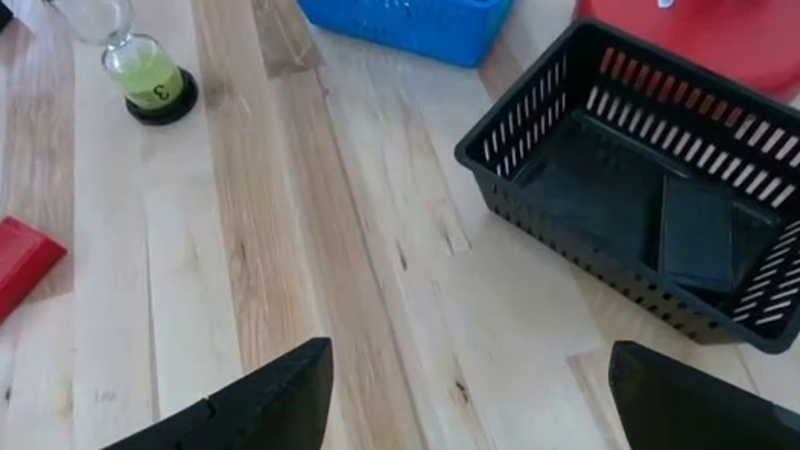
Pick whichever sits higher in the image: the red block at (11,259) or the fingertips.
the red block at (11,259)

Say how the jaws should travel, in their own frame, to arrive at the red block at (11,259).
left by 237 mm / down by 29 mm / forward by 156 mm

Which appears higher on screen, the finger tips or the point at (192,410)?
the finger tips

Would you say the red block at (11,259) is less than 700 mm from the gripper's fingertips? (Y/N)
Y

